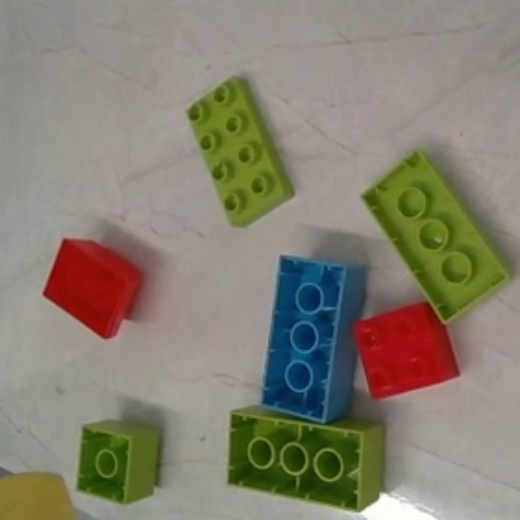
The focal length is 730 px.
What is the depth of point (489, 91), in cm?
29.3
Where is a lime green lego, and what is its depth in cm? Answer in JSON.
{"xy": [245, 167], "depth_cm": 33.0}
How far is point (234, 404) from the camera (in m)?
0.335
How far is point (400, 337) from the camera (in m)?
0.282
